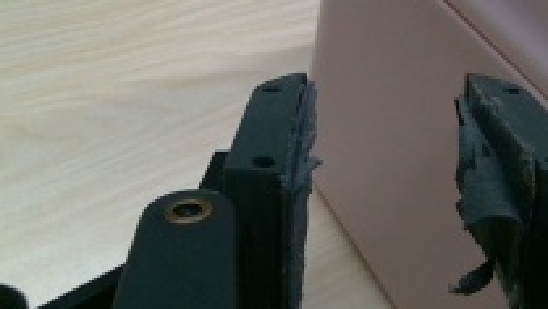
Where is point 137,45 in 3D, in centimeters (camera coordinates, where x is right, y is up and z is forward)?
(-6.9, 5.6, 29.6)

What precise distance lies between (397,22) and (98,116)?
15.9 centimetres

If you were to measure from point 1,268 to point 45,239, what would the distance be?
0.017 m

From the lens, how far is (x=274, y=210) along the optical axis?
0.078 metres

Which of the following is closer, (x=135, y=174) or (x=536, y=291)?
(x=536, y=291)

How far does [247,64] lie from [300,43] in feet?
0.112

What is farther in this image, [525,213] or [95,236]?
[95,236]

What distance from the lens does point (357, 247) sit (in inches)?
8.82

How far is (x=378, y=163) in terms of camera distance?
188 millimetres

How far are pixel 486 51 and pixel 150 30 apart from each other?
22.0cm

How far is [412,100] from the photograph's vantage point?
15.9cm

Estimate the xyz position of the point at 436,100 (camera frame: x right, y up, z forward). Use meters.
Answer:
(0.043, 0.014, 0.147)

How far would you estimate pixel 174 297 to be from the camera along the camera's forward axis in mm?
60

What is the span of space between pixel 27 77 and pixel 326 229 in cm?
15.7

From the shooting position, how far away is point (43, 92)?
0.271 meters

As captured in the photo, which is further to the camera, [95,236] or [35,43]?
[35,43]

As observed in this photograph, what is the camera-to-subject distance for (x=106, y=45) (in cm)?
29.4

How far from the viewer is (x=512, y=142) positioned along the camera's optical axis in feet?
0.261

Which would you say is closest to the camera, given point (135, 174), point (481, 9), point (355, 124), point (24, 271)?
point (481, 9)

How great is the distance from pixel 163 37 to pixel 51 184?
99 mm

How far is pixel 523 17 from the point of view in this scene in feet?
0.371

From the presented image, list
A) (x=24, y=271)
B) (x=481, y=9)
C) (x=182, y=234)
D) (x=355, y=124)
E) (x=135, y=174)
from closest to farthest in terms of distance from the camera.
1. (x=182, y=234)
2. (x=481, y=9)
3. (x=355, y=124)
4. (x=24, y=271)
5. (x=135, y=174)

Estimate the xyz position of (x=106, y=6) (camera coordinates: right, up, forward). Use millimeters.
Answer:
(-90, 81, 314)
